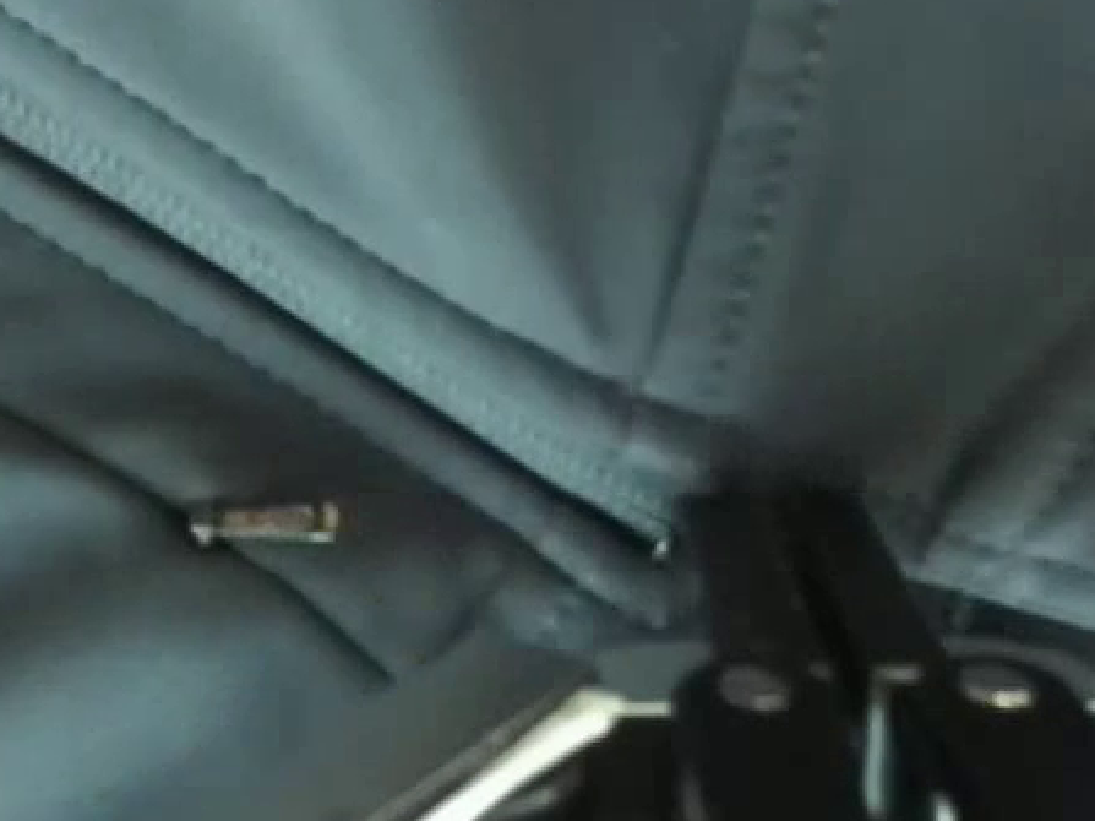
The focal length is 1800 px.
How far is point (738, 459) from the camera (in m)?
0.176
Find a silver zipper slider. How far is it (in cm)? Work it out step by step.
Pixel: (285, 523)
Endpoints: (189, 526), (341, 523)
Size in pixels = √((341 − 189)² + (526 − 523)²) = 152 px
Real size ≈ 1.6 cm
Depth = focal length × real size / size in pixels = 1800 × 1.6 / 152 = 18.9 cm
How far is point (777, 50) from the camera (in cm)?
16.5
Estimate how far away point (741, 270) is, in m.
0.171
